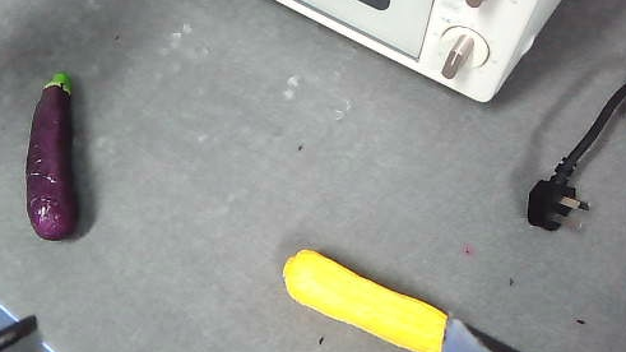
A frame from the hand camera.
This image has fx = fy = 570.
### What's the forward offset of the eggplant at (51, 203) from the fingertips along the tool axis?
Roughly 31.4 cm

### What lateral correction lines the TCP up with the eggplant?
15.2 cm left

